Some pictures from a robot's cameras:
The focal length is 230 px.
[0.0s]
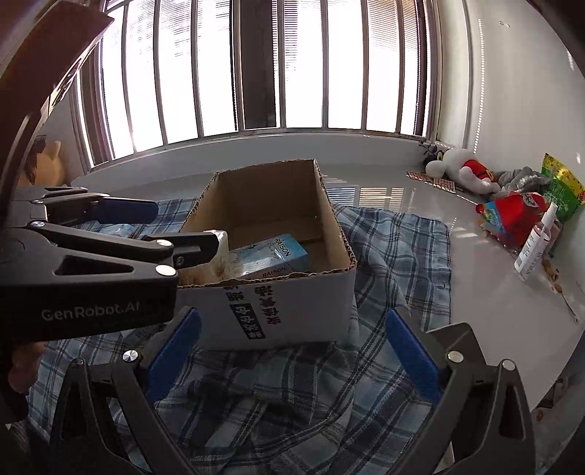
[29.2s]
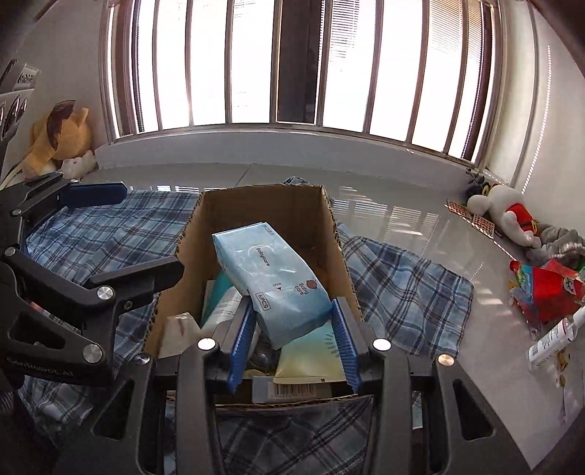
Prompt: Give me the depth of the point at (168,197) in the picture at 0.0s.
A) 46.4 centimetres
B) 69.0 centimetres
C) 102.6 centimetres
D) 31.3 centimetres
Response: A

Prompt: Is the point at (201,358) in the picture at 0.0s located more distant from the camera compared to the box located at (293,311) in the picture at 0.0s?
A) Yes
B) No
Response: A

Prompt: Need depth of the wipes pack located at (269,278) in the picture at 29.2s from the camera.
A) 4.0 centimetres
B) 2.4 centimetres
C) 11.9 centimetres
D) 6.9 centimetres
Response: C

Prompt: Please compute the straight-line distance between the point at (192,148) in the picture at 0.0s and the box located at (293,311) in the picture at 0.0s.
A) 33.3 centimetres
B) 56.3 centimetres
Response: B

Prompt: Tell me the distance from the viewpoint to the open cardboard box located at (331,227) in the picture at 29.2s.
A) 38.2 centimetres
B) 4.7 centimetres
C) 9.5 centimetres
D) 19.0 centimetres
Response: D

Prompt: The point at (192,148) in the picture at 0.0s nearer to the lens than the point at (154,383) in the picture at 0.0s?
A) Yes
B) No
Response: B

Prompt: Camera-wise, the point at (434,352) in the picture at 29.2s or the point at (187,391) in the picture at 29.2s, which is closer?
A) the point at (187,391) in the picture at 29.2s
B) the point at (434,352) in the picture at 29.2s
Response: A

